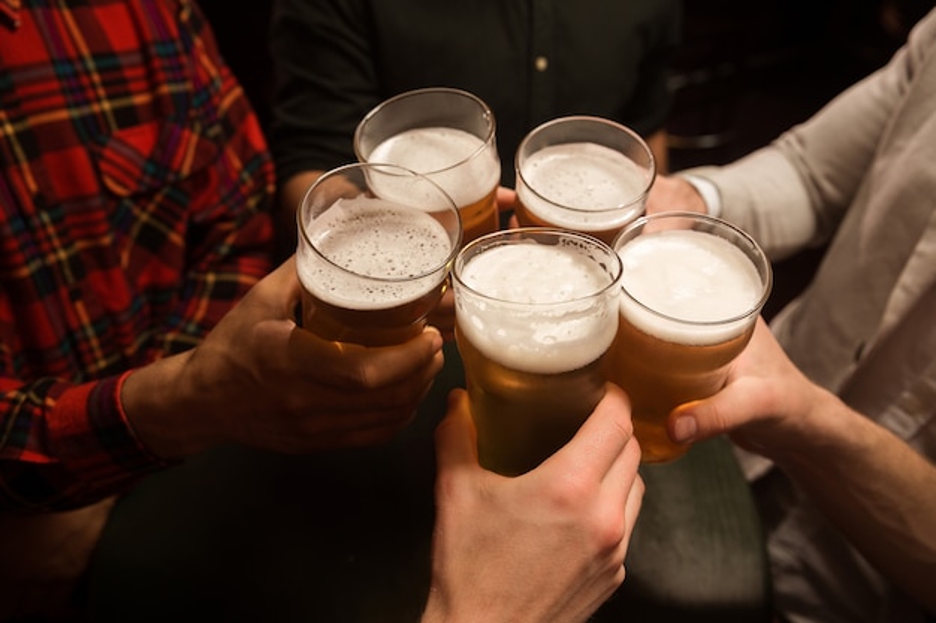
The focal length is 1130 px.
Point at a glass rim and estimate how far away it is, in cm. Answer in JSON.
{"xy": [519, 239], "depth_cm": 61.2}
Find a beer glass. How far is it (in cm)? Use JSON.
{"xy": [533, 339], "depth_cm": 56.4}
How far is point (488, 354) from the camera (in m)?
0.57
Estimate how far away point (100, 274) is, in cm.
82.1
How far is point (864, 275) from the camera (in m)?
0.81
